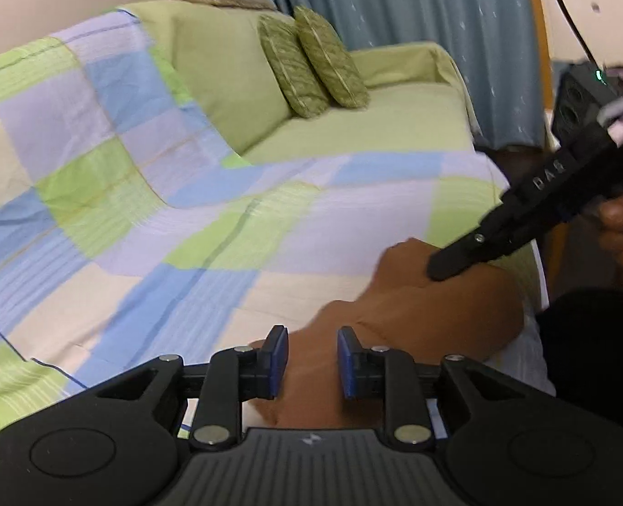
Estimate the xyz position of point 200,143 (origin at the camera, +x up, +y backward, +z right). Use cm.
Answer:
(20.7, -60.3, -20.9)

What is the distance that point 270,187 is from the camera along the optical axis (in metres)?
0.454

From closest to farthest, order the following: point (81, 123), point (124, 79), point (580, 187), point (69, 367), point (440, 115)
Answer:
point (580, 187) → point (69, 367) → point (81, 123) → point (124, 79) → point (440, 115)

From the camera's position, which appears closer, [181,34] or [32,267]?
[32,267]

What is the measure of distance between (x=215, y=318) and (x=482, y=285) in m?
0.203

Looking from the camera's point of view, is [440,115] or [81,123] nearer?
[81,123]

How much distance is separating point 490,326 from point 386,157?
1.135ft

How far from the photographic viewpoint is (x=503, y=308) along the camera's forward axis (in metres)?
0.167

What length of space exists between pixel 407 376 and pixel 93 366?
0.951 ft

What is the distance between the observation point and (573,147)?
133mm

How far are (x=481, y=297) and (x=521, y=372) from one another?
0.186 ft

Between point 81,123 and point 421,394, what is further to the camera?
point 81,123

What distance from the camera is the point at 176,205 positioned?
1.690 ft

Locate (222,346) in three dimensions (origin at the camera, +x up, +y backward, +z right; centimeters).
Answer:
(-7.0, -24.3, -6.6)

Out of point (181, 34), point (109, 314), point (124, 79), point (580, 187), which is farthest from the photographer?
point (181, 34)

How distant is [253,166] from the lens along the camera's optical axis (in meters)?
0.583

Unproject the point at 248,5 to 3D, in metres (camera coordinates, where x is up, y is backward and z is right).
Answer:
(0.833, -0.924, -0.213)

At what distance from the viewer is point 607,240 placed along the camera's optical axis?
146mm

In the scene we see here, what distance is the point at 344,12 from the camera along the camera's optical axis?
124.6 centimetres

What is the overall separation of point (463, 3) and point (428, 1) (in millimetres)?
151

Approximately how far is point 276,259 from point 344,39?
4.578ft

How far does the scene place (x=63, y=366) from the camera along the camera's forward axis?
0.861 ft

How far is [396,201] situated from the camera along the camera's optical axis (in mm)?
356
